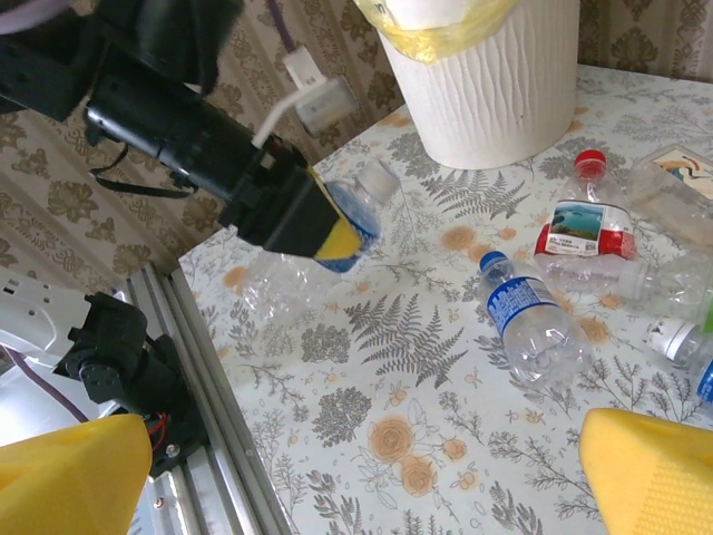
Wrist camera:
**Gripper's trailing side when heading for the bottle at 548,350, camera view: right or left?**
left

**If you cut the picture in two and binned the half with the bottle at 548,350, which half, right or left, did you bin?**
right

